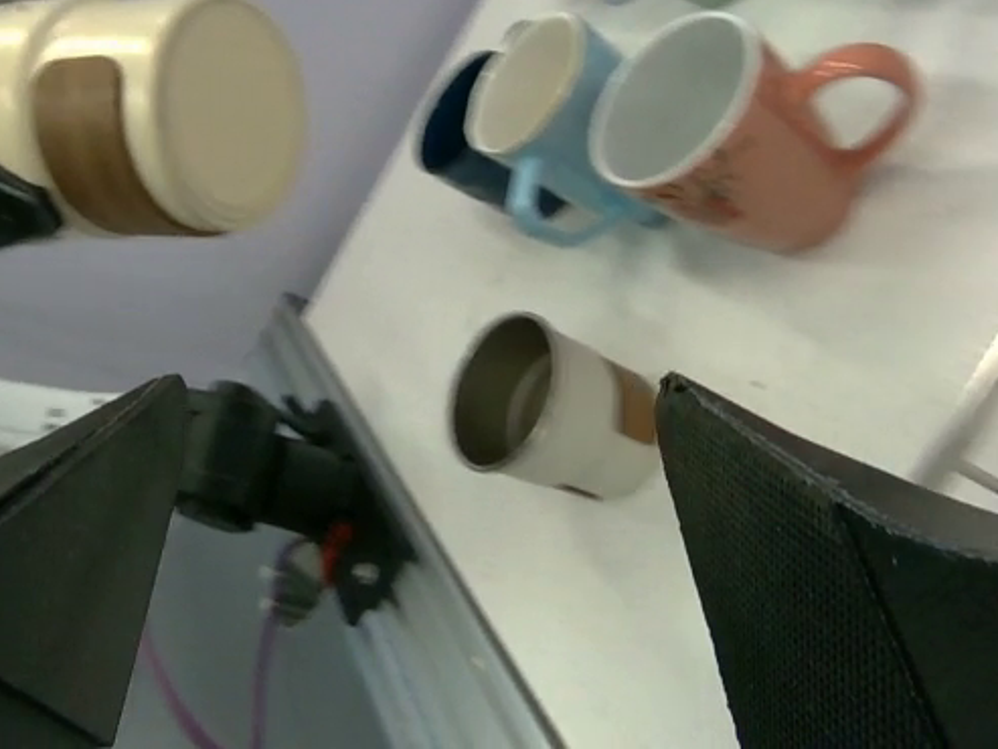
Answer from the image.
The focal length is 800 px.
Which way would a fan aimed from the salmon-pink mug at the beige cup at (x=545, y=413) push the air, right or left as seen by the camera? left
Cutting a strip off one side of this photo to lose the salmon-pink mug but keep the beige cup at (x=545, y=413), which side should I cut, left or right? right
